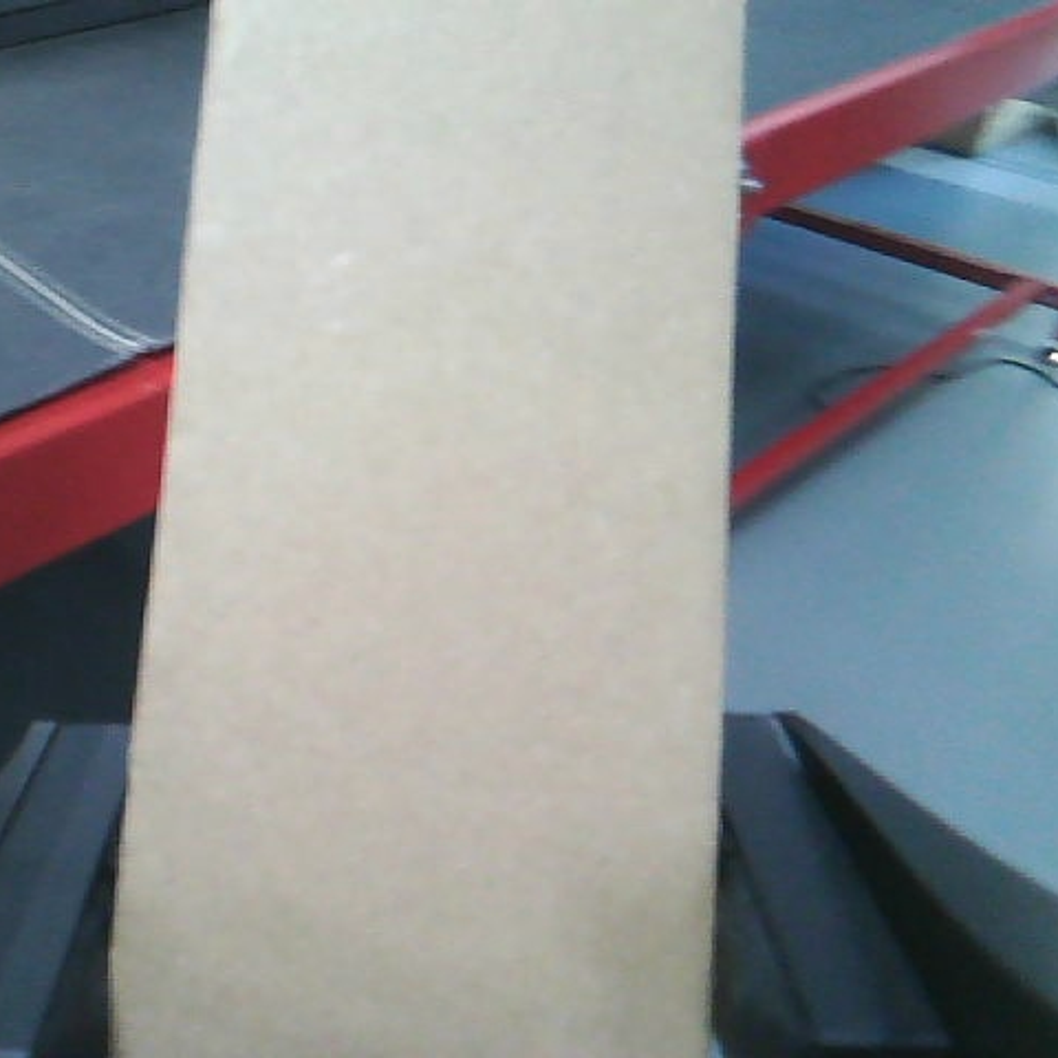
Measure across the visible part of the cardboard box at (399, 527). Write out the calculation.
True size ≈ 4.8 cm
Edge pixels: (158, 519), (726, 539)
Size in pixels = √((726 - 158)² + (539 - 519)²) = 568 px
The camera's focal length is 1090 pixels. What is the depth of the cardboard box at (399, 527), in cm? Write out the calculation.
Distance = focal length · true size / size in pixels = 1090 · 4.8 / 568 = 9.2 cm
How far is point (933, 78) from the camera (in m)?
1.312
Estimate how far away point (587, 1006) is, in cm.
8.4
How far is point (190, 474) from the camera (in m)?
0.092
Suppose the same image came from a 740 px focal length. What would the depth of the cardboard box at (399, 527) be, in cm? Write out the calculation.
Distance = focal length · true size / size in pixels = 740 · 4.8 / 568 = 6.3 cm
